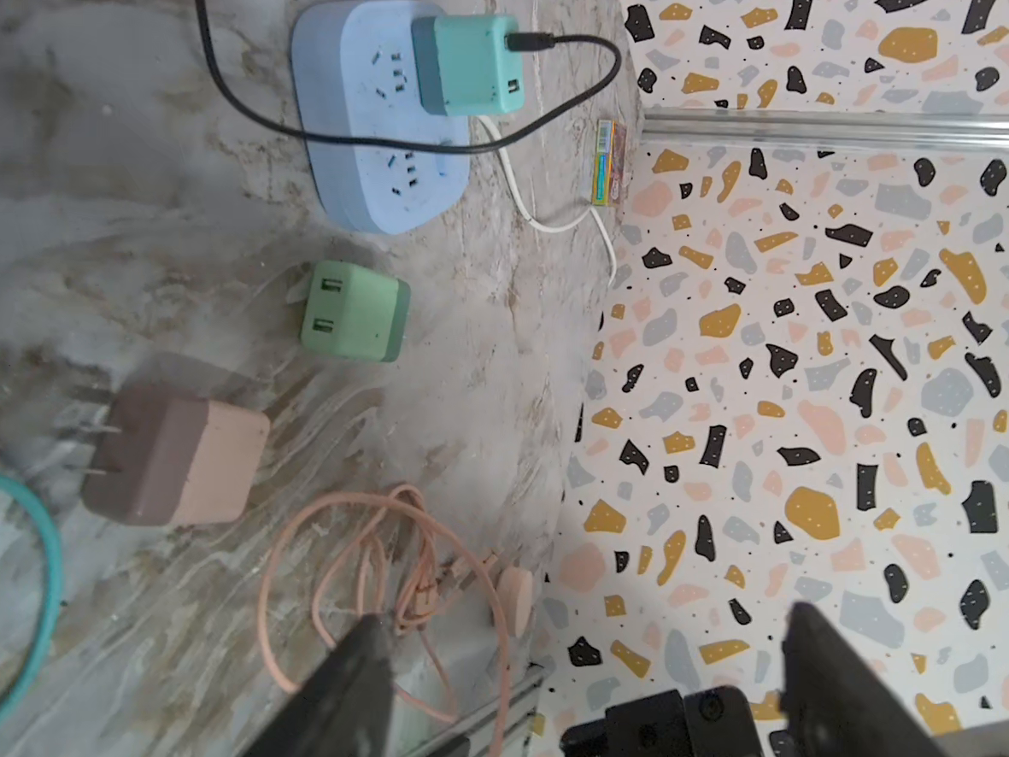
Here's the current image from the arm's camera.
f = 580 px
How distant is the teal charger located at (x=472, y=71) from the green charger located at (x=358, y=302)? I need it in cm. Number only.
11.4
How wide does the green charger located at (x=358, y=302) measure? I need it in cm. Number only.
4.7
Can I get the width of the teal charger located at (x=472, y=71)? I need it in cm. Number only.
5.0
